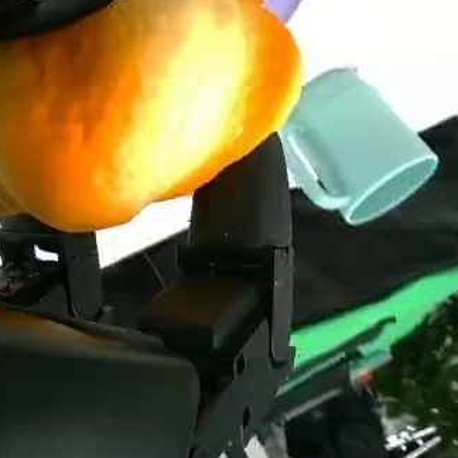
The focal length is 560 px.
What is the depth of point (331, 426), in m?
2.929
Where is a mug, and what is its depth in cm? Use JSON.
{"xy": [355, 157], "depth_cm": 37.7}
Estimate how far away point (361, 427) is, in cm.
295.7
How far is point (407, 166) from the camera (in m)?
0.372
